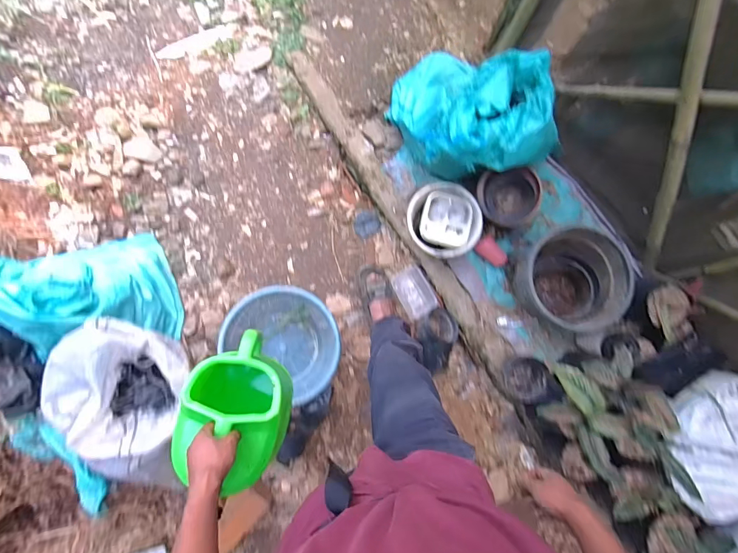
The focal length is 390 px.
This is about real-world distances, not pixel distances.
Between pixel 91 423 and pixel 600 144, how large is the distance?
1.815 metres

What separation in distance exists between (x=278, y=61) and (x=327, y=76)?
0.729 ft

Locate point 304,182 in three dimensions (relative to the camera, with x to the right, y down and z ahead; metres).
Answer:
(-0.258, -0.376, 1.571)

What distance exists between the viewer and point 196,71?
5.236 feet

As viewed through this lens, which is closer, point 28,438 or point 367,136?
point 28,438

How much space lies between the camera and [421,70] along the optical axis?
1.372 m

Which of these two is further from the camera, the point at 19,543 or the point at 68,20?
the point at 68,20

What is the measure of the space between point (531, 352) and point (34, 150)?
6.418 feet

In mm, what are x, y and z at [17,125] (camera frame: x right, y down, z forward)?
(-1305, -562, 1462)

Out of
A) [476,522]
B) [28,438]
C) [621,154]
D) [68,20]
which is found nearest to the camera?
[476,522]

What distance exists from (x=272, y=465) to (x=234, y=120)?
1310mm

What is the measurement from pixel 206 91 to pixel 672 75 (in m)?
1.566

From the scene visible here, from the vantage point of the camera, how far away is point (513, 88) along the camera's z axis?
1.221 m

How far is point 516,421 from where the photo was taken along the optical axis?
56.47 inches

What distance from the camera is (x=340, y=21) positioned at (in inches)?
63.24

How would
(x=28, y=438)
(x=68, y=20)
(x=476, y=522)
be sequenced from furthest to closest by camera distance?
(x=68, y=20) → (x=28, y=438) → (x=476, y=522)

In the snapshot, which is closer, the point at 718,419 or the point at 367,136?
the point at 718,419

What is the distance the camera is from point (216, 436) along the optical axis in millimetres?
660

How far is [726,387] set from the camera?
3.974 feet

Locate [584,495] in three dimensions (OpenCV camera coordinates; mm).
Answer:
(754, 767, 1381)

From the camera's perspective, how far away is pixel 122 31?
5.202 feet

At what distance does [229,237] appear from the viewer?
1.505 meters

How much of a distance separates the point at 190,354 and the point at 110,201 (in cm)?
65.9
